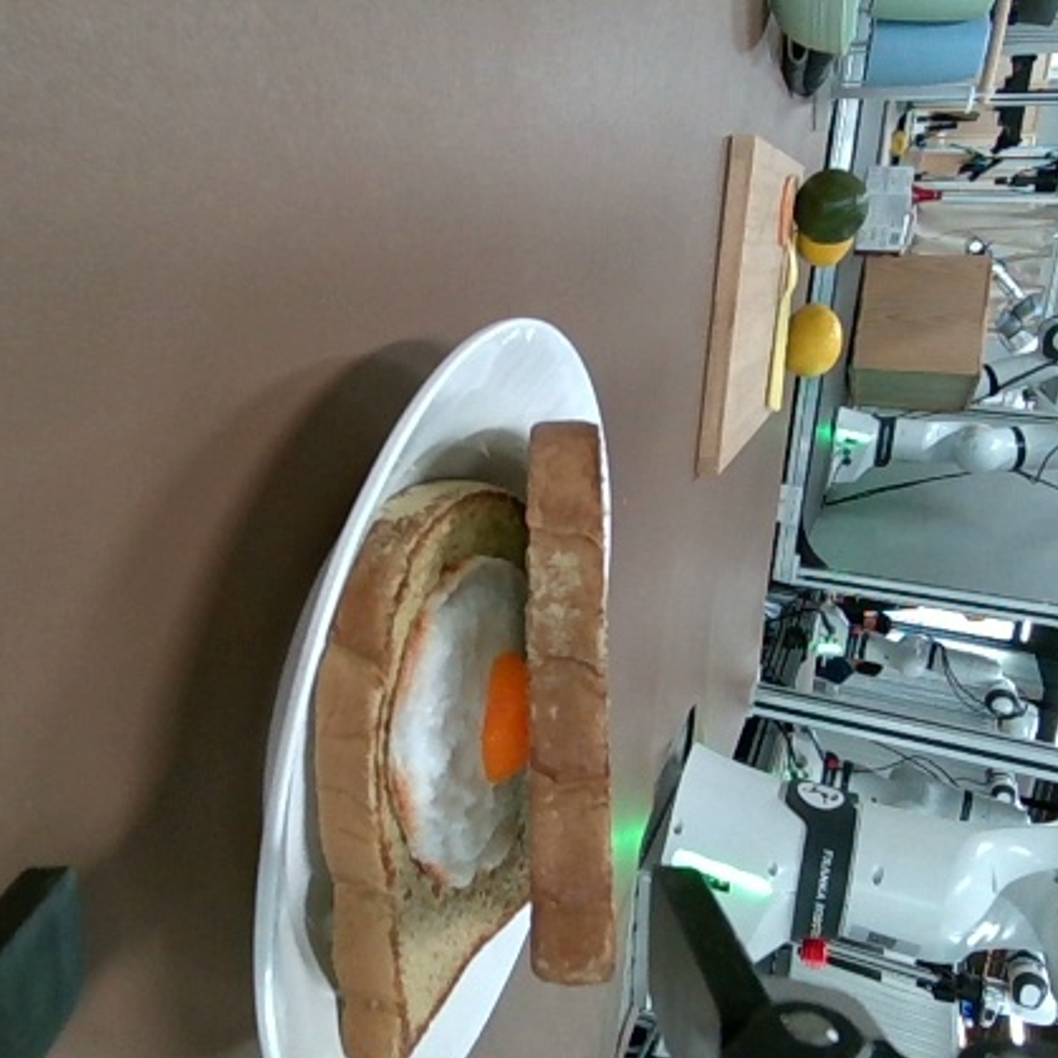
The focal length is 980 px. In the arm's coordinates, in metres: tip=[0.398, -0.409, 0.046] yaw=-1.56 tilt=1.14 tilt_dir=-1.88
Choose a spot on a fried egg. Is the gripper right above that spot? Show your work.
Fried egg: at (460, 816)
Spot straight below the gripper: (271, 856)
Gap right in the image ≈ 0.075 m
Gap up in the image ≈ -0.046 m, ignoring height (the point only appears above the landing spot because of the viewpoint)
Image right, in the arm's axes = (cos(yaw), sin(yaw)) = (cos(-1.56), sin(-1.56)) = (0.011, -1.000)
Image up, in the arm's axes = (-sin(yaw), cos(yaw)) = (1.000, 0.011)
Move = gap right × image right + gap up × image up = 0.075 × (0.011, -1.000) + (-0.046) × (1.000, 0.011) = (-0.045, -0.076) m
Target = tip + move = (0.398, -0.409) + (-0.045, -0.076) = (0.353, -0.485) m
Length of the move = √((-0.045)² + (-0.076)²) = 0.088 m
Lined up (within 0.02 m)? 0.088 ≥ 0.02, so no
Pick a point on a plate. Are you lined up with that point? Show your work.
Plate: at (516, 374)
Spot straight below the gripper: (271, 856)
Gap right in the image ≈ 0.133 m
Gap up in the image ≈ 0.056 m
Image right, in the arm's axes = (cos(yaw), sin(yaw)) = (cos(-1.56), sin(-1.56)) = (0.011, -1.000)
Image up, in the arm's axes = (-sin(yaw), cos(yaw)) = (1.000, 0.011)
Move = gap right × image right + gap up × image up = 0.133 × (0.011, -1.000) + 0.056 × (1.000, 0.011) = (0.057, -0.132) m
Target = tip + move = (0.398, -0.409) + (0.057, -0.132) = (0.455, -0.541) m
Length of the move = √(0.057² + (-0.132)²) = 0.144 m
Lined up (within 0.02 m)? 0.144 ≥ 0.02, so no
